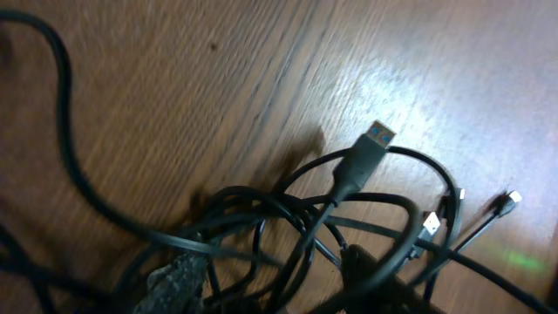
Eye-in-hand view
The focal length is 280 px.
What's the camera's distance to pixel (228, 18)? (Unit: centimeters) Roughly 13.0 cm.
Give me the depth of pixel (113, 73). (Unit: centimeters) Depth: 11.4 cm.
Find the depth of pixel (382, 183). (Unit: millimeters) Estimated at 172 mm.
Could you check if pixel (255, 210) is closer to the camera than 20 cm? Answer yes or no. Yes
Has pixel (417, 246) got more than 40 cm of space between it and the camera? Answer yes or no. No
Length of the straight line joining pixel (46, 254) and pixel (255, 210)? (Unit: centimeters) About 8.5 cm, straight-line.
